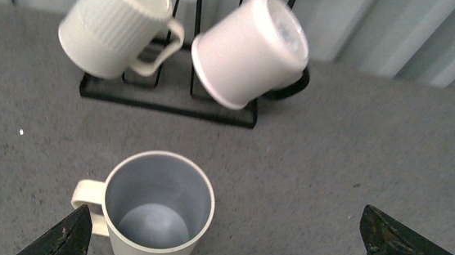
Q: Retreating from the cup: gripper down or up in the image?
A: Down.
Q: Which sideways direction should the gripper take to line up with the mug rack at pixel (150, 93)?
A: Left.
Q: Which sideways move, left or right, gets the gripper away from the cup?
A: Right.
Q: If the gripper moves 10 cm straight forward, do its fingertips overshoot the position level with the mug rack at pixel (150, 93)? Write 1 for yes and 0 for no.
A: 0
Q: Relative to the mug rack at pixel (150, 93), is the cup closer to or farther from the camera?
A: Closer.
Q: Vertically in the image, from the mug rack at pixel (150, 93) to the cup: up or down?
A: Up.
